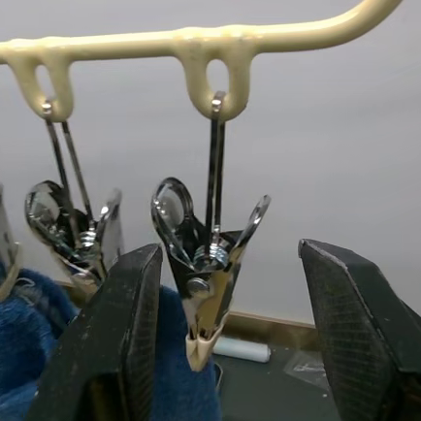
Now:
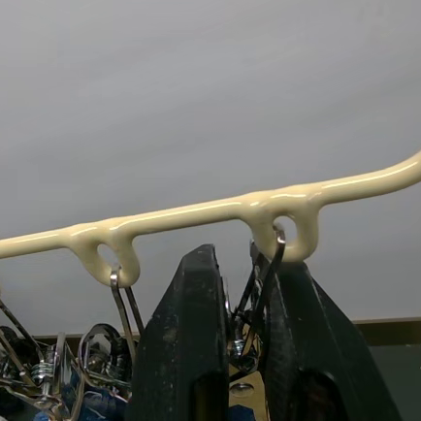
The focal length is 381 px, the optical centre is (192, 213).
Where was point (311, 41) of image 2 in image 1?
hidden
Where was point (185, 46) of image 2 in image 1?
[222, 13]
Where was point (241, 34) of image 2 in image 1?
[280, 12]
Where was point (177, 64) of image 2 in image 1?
hidden
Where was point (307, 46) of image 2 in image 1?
hidden
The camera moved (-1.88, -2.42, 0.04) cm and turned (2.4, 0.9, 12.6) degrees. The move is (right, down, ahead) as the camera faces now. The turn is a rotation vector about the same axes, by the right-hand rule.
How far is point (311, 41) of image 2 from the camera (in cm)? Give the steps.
Match in image 1: hidden, so can't triangulate
Depth by eye: about 60.6 cm
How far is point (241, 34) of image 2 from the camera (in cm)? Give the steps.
Match in image 1: (280, 12)
Lens distortion: small
Without the rotation = (280, 12) rotated by (-2.4, -0.9, -12.6) degrees = (229, 19)
Disparity in y = 19 - 34 = -15 px
Pixels from centre = 19 - 213 = -194 px
Depth = (focal length * move down - pixels from centre * move ahead) / disparity = (381 * (-2.42) - (-194) * 0.04) / (-15) = (-922.02 - (-7.76)) / (-15) = -914.26 / (-15) = 61.0 cm
